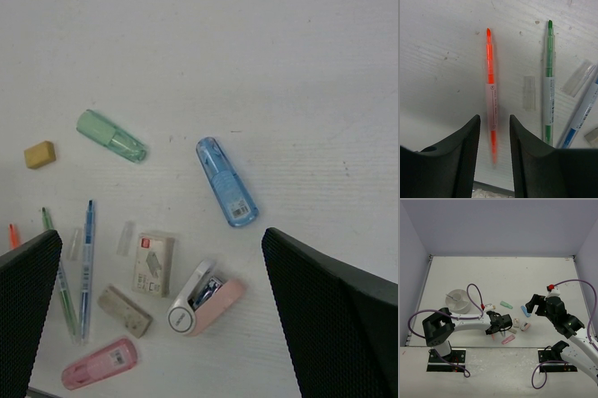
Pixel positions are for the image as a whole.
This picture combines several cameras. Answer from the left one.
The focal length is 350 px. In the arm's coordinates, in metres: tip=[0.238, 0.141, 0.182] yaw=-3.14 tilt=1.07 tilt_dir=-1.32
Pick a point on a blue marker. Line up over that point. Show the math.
Blue marker: pixel (227, 182)
Going straight down, the gripper lands at: (243, 234)
Offset right in the image: about -0.011 m
Offset up in the image: about 0.045 m
Image right, in the arm's axes = (cos(yaw), sin(yaw)) = (cos(-3.14), sin(-3.14)) = (-1.000, -0.002)
Image up, in the arm's axes = (-sin(yaw), cos(yaw)) = (0.002, -1.000)
Move = offset right * image right + offset up * image up = -0.011 * (-1.000, -0.002) + 0.045 * (0.002, -1.000) = (0.011, -0.045) m
Target = tip + move = (0.238, 0.141) + (0.011, -0.045) = (0.249, 0.096) m
Length of the move = sqrt(0.011^2 + (-0.045)^2) = 0.046 m
Lined up already (within 0.02 m)? 0.046 >= 0.02, so no
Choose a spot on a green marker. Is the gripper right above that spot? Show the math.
Green marker: pixel (110, 137)
Going straight down, the gripper lands at: (243, 234)
Offset right in the image: about -0.127 m
Offset up in the image: about 0.097 m
Image right, in the arm's axes = (cos(yaw), sin(yaw)) = (cos(-3.14), sin(-3.14)) = (-1.000, -0.002)
Image up, in the arm's axes = (-sin(yaw), cos(yaw)) = (0.002, -1.000)
Move = offset right * image right + offset up * image up = -0.127 * (-1.000, -0.002) + 0.097 * (0.002, -1.000) = (0.127, -0.097) m
Target = tip + move = (0.238, 0.141) + (0.127, -0.097) = (0.365, 0.044) m
Length of the move = sqrt(0.127^2 + (-0.097)^2) = 0.160 m
Lined up (within 0.02 m)? 0.160 >= 0.02, so no
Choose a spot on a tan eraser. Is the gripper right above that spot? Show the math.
Tan eraser: pixel (38, 155)
Going straight down, the gripper lands at: (243, 234)
Offset right in the image: about -0.218 m
Offset up in the image: about 0.087 m
Image right, in the arm's axes = (cos(yaw), sin(yaw)) = (cos(-3.14), sin(-3.14)) = (-1.000, -0.002)
Image up, in the arm's axes = (-sin(yaw), cos(yaw)) = (0.002, -1.000)
Move = offset right * image right + offset up * image up = -0.218 * (-1.000, -0.002) + 0.087 * (0.002, -1.000) = (0.218, -0.087) m
Target = tip + move = (0.238, 0.141) + (0.218, -0.087) = (0.456, 0.054) m
Length of the move = sqrt(0.218^2 + (-0.087)^2) = 0.235 m
Lined up (within 0.02 m)? 0.235 >= 0.02, so no
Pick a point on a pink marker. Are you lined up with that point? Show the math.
Pink marker: pixel (101, 362)
Going straight down, the gripper lands at: (243, 234)
Offset right in the image: about -0.134 m
Offset up in the image: about -0.119 m
Image right, in the arm's axes = (cos(yaw), sin(yaw)) = (cos(-3.14), sin(-3.14)) = (-1.000, -0.002)
Image up, in the arm's axes = (-sin(yaw), cos(yaw)) = (0.002, -1.000)
Move = offset right * image right + offset up * image up = -0.134 * (-1.000, -0.002) + (-0.119) * (0.002, -1.000) = (0.134, 0.119) m
Target = tip + move = (0.238, 0.141) + (0.134, 0.119) = (0.372, 0.260) m
Length of the move = sqrt(0.134^2 + 0.119^2) = 0.179 m
Lined up (within 0.02 m)? 0.179 >= 0.02, so no
